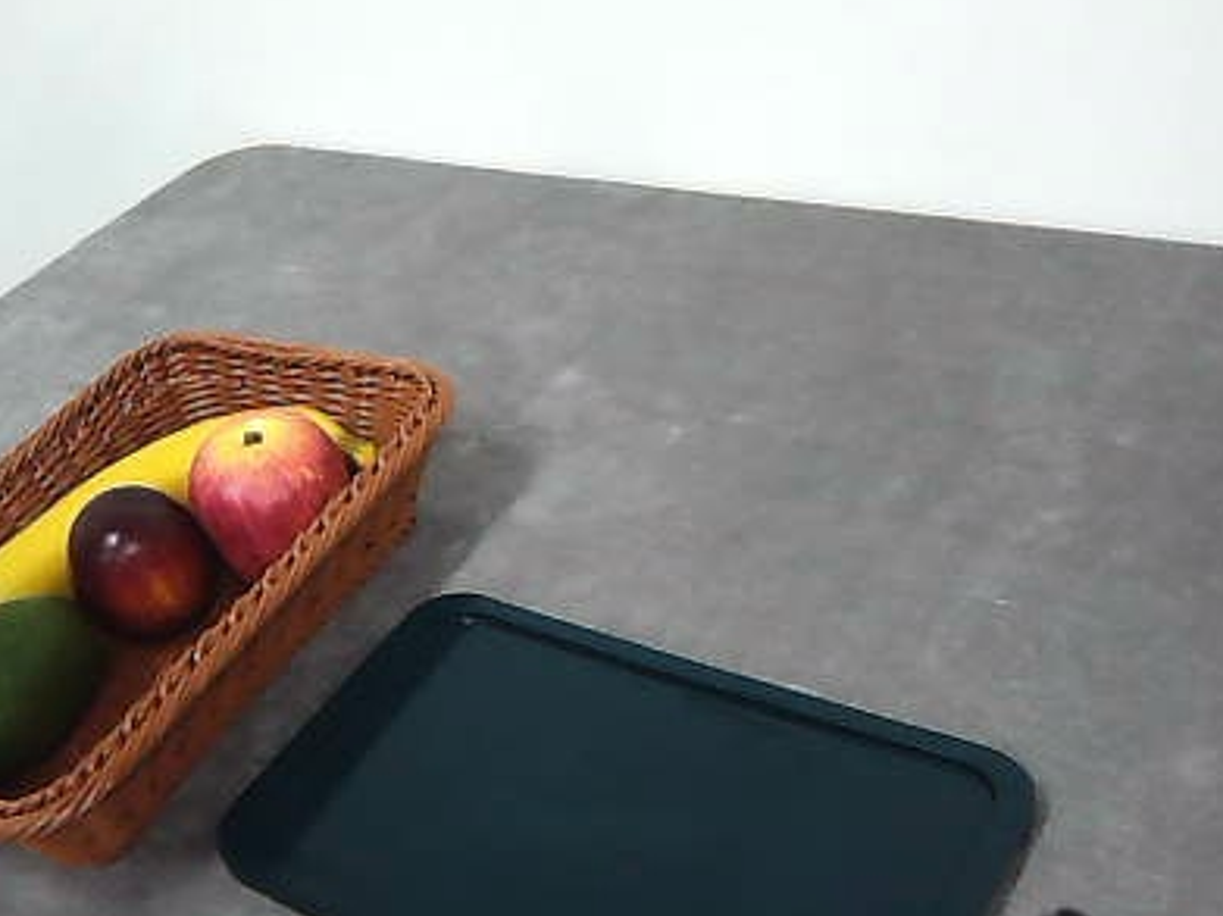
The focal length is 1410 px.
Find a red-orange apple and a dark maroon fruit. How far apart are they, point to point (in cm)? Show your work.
Red-orange apple: pixel (276, 486), depth ~ 58.9 cm
Dark maroon fruit: pixel (142, 561), depth ~ 58.4 cm
Gap in the image plane ~ 6.3 cm
Depth gap = 58.9 - 58.4 = 0.5 cm
Straight-line distance = sqrt(gap in the image plane**2 + depth gap**2) = sqrt(6.3**2 + 0.5**2) = 6.3 cm
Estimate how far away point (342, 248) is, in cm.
88.9
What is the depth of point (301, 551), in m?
0.57
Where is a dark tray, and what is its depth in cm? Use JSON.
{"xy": [633, 861], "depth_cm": 49.1}
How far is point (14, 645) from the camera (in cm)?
56.5
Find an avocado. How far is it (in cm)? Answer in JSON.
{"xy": [14, 683], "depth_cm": 55.6}
